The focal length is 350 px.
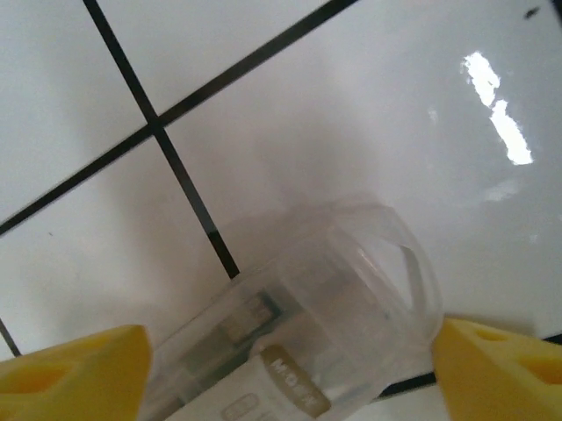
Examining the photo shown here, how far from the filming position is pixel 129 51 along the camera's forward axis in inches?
3.94

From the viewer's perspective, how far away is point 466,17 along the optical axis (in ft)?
0.258

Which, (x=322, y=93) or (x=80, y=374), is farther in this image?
(x=322, y=93)

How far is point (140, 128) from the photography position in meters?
0.104

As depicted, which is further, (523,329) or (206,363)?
(206,363)

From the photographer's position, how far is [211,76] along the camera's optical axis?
95 millimetres

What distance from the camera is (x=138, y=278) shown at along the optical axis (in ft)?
0.373

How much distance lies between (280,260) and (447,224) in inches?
1.77

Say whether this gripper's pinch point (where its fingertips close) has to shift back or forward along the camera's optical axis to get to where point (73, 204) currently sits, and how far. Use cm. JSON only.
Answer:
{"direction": "forward", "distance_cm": 2.2}

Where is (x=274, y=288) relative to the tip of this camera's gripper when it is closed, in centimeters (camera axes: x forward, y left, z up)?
(0.7, 0.4, 1.3)

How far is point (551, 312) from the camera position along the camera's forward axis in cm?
8.6

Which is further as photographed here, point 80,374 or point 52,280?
point 52,280

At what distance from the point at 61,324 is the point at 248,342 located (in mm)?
74

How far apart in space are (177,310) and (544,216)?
0.346 ft

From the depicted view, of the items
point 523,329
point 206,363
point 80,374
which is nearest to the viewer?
point 80,374

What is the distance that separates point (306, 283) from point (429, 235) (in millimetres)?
35

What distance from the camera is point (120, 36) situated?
100mm

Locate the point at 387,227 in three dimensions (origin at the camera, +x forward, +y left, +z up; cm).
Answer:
(9.1, -2.8, -0.4)

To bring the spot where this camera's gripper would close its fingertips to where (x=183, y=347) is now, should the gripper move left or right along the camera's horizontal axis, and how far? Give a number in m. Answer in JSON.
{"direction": "left", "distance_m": 0.034}

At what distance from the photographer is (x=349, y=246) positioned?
0.094 m

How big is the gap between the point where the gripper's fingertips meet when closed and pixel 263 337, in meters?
0.012

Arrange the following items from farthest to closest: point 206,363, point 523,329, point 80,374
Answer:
point 206,363
point 523,329
point 80,374

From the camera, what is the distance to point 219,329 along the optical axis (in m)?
0.106

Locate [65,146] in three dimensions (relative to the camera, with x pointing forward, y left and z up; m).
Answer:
(0.111, 0.070, 0.022)

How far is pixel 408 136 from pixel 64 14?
0.106 meters

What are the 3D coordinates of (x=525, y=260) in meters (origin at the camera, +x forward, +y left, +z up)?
(0.085, -0.061, -0.012)
